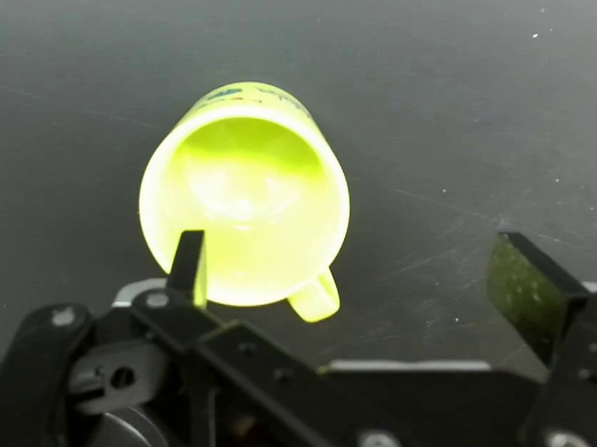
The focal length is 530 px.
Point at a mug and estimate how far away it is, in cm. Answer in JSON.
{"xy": [250, 203], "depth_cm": 30.4}
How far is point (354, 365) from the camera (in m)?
0.350
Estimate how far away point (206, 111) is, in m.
0.203
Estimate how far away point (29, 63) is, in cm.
29.1
